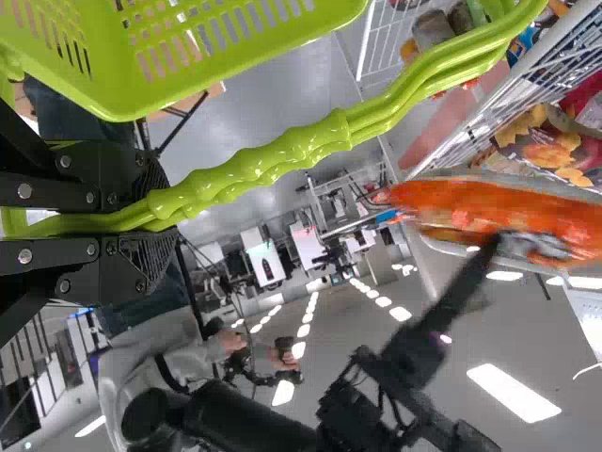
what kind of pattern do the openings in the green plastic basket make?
They form rows of elongated slots.
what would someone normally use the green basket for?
It's normally used for carrying items, such as shopping.
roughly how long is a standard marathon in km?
A marathon is about 42.2 km long.
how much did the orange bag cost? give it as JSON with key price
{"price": "can't tell from the photo"}
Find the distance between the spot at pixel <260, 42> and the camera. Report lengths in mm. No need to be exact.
Approximately 309 mm.
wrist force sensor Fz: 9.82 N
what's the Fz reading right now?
The Fz reading is 9.82 N.
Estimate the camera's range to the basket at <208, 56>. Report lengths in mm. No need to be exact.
Approximately 315 mm.
